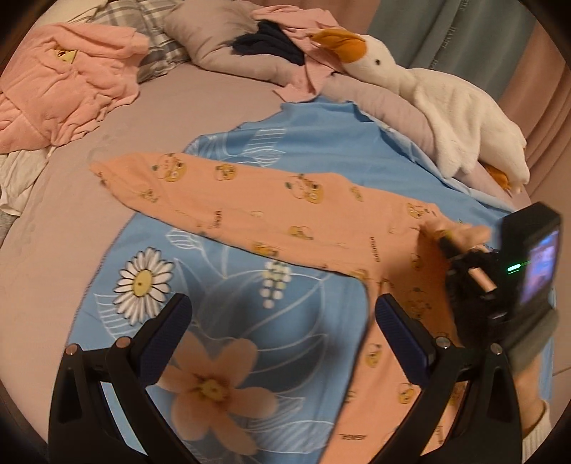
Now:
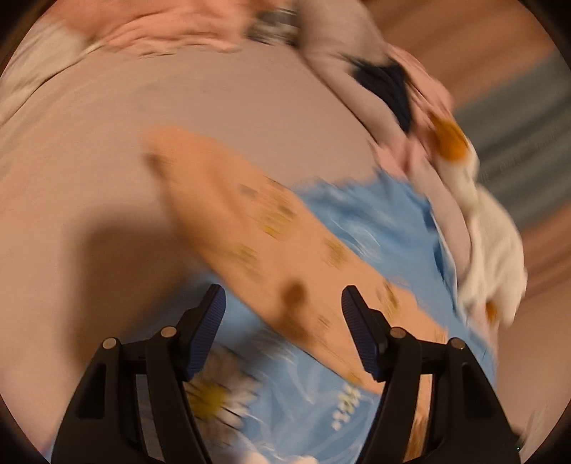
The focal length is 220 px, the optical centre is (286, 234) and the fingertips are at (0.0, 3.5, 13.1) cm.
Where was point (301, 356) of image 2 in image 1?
[209, 243]
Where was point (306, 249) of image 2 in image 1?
[200, 178]
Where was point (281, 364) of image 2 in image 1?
[191, 251]
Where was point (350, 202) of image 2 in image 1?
[235, 136]
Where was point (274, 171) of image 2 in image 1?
[174, 148]
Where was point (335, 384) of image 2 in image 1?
[252, 263]
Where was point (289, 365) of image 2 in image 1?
[198, 251]
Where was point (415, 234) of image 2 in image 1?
[334, 130]
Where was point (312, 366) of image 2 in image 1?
[221, 249]
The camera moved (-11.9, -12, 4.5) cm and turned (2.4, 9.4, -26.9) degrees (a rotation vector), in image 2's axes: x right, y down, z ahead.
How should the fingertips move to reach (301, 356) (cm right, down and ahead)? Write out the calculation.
In image 1: (209, 243)
Lens distortion: too large to triangulate
Depth by eye ~ 14.8 cm
Right of the camera ~ 1.2 cm
Down from the camera ~ 9.2 cm
Offset = (right, down, depth) - fingertips = (1.2, 9.2, 14.8) - (0.0, 3.5, 13.1) = (1.2, 5.7, 1.7) cm
Is that point where the fingertips would close? no
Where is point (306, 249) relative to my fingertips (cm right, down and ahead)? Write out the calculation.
In image 1: (200, 178)
Lens distortion: small
Without the rotation = (200, 178) rotated by (-2.4, -9.4, 26.9) degrees = (194, 141)
Parallax in x = 194 - 306 = -112 px
Pixels from centre = 194 - 286 = -92 px
Depth = (focal length * move right - pixels from centre * move ahead) / parallax = (220 * (-11.9) - (-92) * 4.5) / (-112) = (-2618 - (-414)) / (-112) = -2204 / (-112) = 19.7 cm
Right of the camera = (x - centre x) * depth / focal length = (306 - 286) * 19.7 / 220 = 1.8 cm
Down from the camera = (y - centre y) * depth / focal length = (249 - 234) * 19.7 / 220 = 1.3 cm
Offset = (right, down, depth) - fingertips = (1.8, 1.3, 19.7) - (0.0, 3.5, 13.1) = (1.8, -2.2, 6.6) cm
Is that point where the fingertips would close? no
